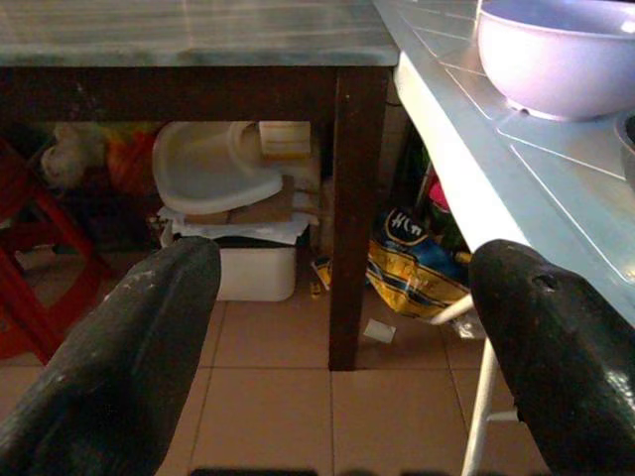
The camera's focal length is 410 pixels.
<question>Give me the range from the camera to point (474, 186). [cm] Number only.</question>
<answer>25.2</answer>
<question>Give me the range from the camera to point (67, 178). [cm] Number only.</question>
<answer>102.0</answer>
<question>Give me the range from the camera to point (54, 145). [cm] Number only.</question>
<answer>100.5</answer>
